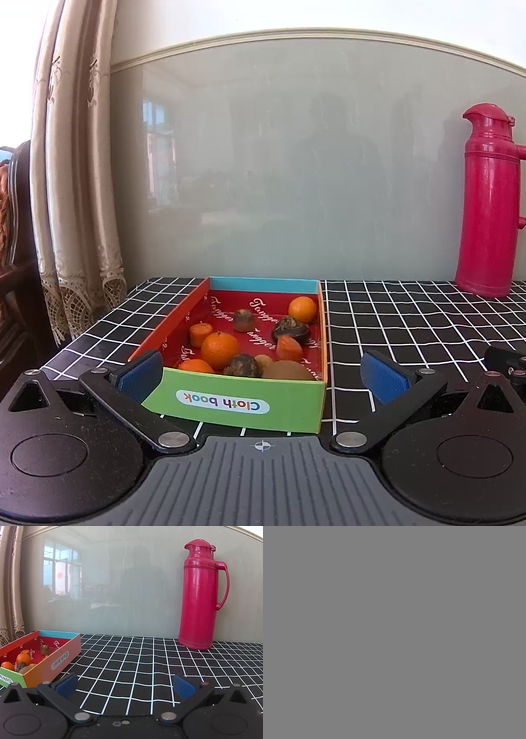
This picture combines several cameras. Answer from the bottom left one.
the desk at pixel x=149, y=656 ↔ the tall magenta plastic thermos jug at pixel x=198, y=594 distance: 258 millimetres.
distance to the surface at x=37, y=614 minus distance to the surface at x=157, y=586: 100 millimetres.
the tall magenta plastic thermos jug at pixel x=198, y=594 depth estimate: 436 millimetres.
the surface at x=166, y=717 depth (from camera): 54 millimetres.
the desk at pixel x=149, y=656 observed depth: 419 millimetres.
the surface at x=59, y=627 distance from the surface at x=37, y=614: 162 millimetres.
